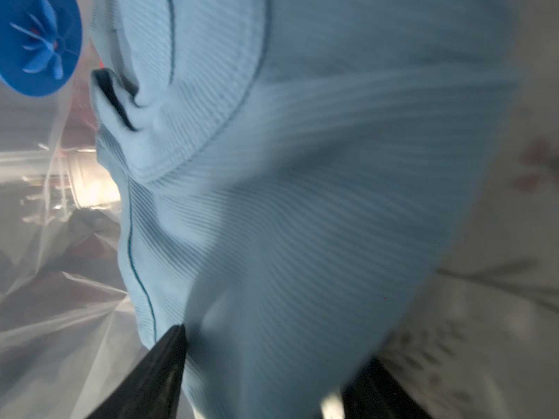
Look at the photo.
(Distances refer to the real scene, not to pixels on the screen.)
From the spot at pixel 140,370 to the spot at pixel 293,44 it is 9.0 cm.
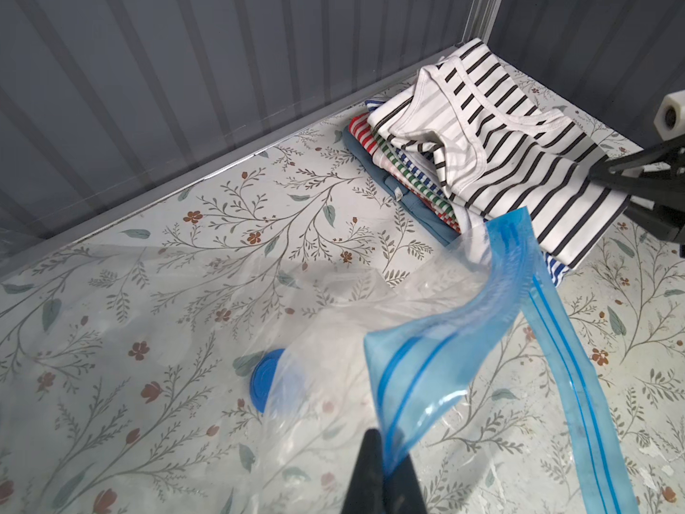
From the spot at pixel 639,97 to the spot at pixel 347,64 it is 48.0 cm.
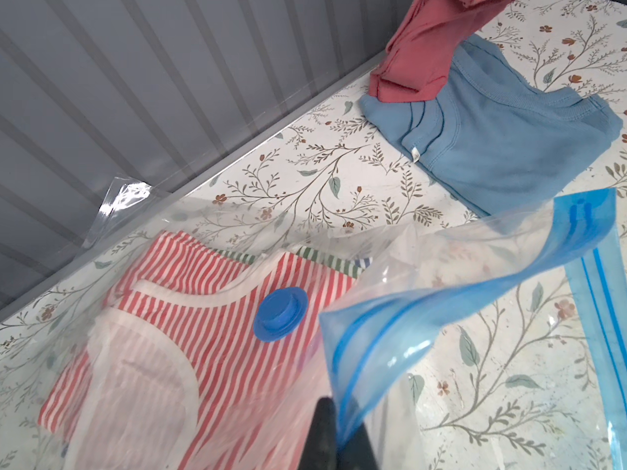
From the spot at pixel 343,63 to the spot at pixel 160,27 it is 26.7 cm.
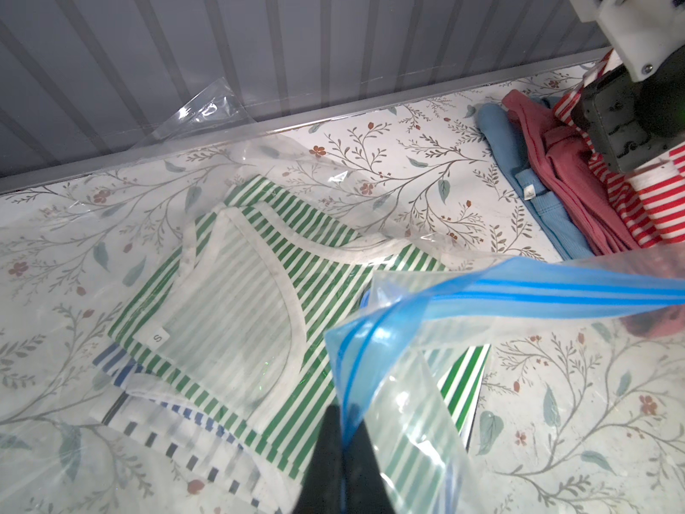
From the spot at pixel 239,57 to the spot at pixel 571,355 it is 43.6 cm.
